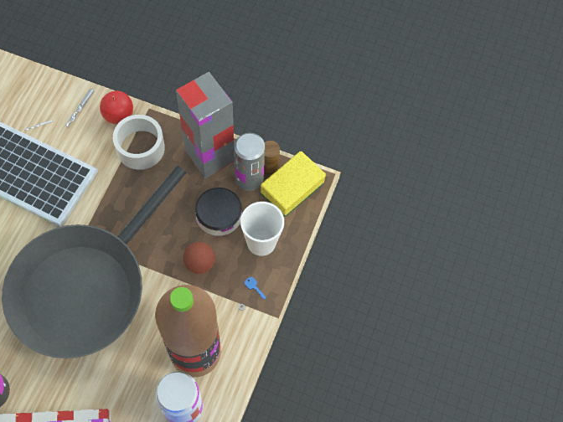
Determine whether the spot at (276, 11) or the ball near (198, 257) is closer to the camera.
ball near (198, 257)
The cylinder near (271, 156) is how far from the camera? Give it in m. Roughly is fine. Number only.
1.4
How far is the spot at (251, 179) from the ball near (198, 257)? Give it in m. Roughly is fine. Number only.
0.2
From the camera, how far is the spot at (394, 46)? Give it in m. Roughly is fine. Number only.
2.6
